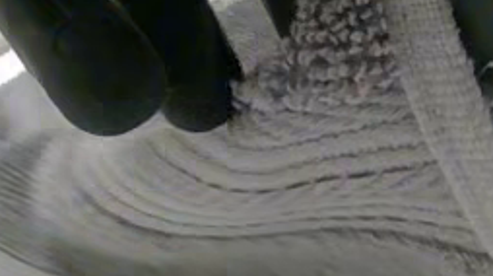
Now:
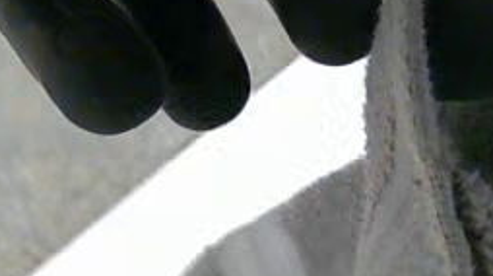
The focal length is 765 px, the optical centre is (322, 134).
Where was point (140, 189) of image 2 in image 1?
out of view
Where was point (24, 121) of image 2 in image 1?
out of view
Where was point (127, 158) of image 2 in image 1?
out of view
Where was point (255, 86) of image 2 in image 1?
out of view
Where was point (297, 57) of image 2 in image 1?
out of view
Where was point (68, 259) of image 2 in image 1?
out of view
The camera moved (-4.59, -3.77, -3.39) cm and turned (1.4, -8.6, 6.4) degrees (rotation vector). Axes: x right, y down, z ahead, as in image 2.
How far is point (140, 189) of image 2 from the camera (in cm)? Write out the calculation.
Same point in image 1: out of view, so can't triangulate
Estimated depth ≈ 65.5 cm
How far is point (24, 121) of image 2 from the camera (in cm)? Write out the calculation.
Same point in image 1: out of view, so can't triangulate
Estimated depth ≈ 61.4 cm
